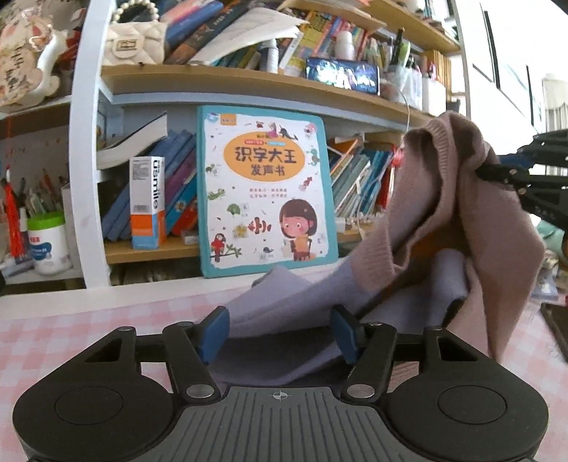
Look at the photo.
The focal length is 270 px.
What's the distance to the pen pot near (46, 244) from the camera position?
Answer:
33.5cm
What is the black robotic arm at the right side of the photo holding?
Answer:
A piece of brownish fabric
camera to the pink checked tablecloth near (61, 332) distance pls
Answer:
22.3cm
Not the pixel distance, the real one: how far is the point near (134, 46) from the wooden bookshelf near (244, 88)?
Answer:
21.8cm
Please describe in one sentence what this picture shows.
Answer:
Robotic equipment is handling fabric above a table, with a full set of shelves in the background.
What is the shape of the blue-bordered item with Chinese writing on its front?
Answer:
Rectangular with rounded corners
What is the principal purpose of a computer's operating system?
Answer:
It manages the computer's hardware and provides services to the programs that run on it.
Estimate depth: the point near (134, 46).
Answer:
30.2cm
